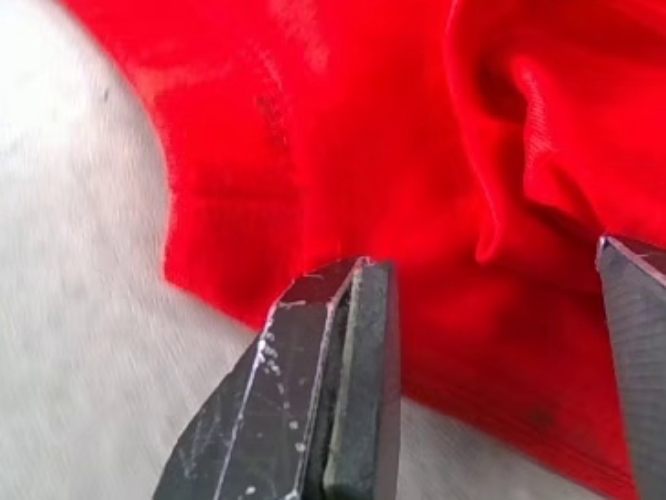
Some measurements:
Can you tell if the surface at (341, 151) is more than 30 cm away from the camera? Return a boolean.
False
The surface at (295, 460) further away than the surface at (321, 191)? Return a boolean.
False
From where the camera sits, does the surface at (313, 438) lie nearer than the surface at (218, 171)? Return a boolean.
True
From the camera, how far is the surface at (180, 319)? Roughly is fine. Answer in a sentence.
That's 10 cm.
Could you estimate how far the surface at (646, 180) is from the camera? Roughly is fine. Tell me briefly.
About 11 cm.
